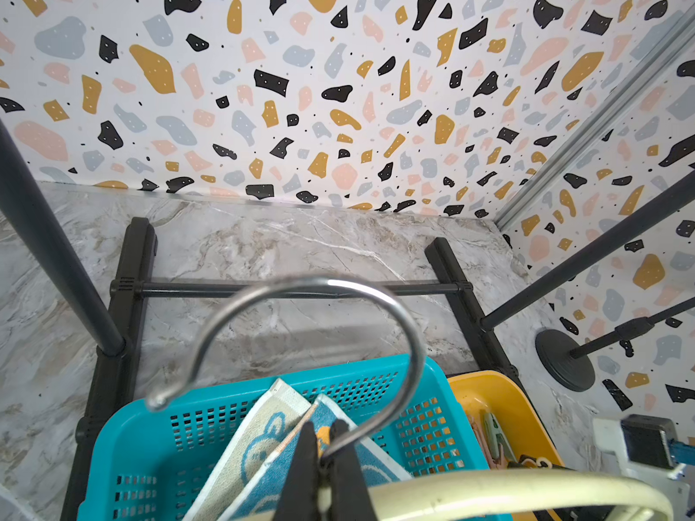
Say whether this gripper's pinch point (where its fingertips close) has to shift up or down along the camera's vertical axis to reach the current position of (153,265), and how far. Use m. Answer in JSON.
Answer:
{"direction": "up", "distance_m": 0.047}

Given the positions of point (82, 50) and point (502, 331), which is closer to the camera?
point (82, 50)

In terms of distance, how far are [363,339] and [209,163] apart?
0.381 meters

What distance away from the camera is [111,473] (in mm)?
199

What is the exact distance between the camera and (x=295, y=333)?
0.434m

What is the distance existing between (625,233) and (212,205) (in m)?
0.583

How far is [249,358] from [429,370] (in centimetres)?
23.4

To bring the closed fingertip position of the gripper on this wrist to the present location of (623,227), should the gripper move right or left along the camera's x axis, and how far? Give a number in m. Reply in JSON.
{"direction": "right", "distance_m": 0.308}

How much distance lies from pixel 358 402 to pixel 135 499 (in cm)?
23.9

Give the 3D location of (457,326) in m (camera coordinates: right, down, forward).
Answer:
(0.201, 0.117, 0.565)

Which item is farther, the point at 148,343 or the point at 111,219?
the point at 111,219

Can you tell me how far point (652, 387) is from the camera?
1.847 feet

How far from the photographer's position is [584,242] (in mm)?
677

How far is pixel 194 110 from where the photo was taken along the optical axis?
0.421m

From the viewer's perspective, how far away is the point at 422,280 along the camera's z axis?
60.4 cm

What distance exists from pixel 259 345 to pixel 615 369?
0.678m

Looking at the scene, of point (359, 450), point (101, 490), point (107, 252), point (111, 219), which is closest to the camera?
point (101, 490)

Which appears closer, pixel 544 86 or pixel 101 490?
pixel 101 490

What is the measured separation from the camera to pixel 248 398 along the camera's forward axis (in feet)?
0.893

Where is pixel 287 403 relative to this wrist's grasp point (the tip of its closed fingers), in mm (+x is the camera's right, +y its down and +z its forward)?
(-51, 78, 186)

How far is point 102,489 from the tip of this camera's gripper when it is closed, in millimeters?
222

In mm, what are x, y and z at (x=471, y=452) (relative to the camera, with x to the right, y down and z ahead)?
(129, 190, 316)

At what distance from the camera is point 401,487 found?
10.3 cm

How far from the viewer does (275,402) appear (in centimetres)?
27.3

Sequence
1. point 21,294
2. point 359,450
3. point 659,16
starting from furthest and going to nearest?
point 659,16 > point 21,294 > point 359,450

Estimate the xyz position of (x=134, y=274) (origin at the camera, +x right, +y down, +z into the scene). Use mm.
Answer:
(-283, 18, 361)

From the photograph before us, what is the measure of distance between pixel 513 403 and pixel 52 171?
763mm
